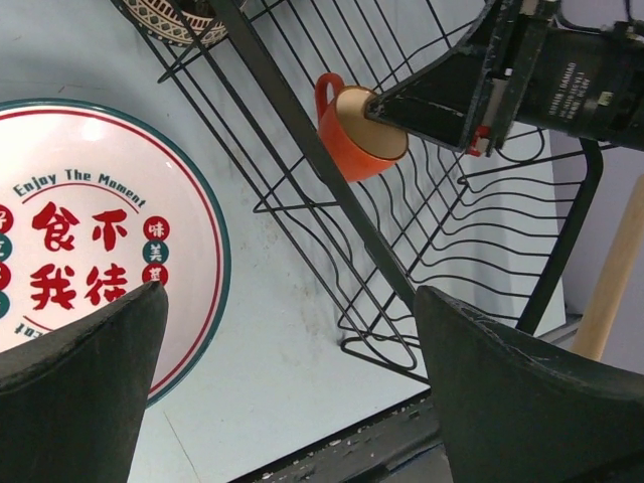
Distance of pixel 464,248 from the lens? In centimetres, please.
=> 56.9 cm
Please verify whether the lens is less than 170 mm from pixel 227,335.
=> no
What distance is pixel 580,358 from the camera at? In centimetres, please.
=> 8.8 cm
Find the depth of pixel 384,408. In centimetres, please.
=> 46.5 cm
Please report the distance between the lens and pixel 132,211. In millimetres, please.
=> 287 mm
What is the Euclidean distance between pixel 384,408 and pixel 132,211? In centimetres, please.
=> 33.1 cm
